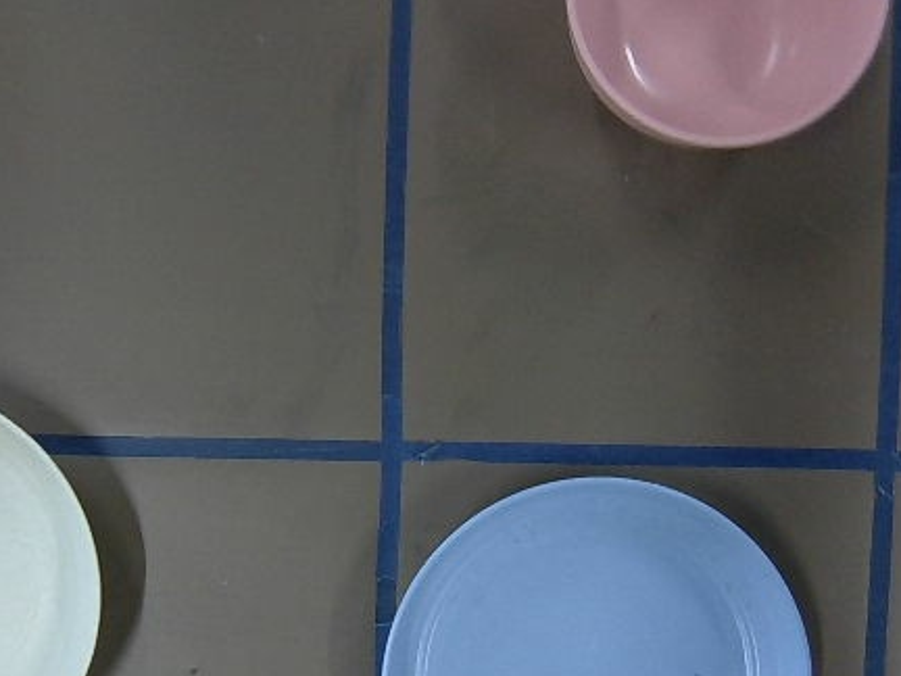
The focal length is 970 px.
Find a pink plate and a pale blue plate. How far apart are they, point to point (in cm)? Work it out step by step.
Pink plate: at (720, 57), depth: about 46.0 cm
Pale blue plate: at (599, 654), depth: about 47.3 cm
Difference in the image plane: about 29.1 cm
Depth difference = 47.3 - 46.0 = 1.3 cm
Straight-line distance = sqrt(difference in the image plane^2 + depth difference^2) = sqrt(29.1^2 + 1.3^2) = 29.1 cm
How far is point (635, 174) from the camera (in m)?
0.47
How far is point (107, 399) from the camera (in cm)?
47.4
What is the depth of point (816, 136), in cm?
46.5
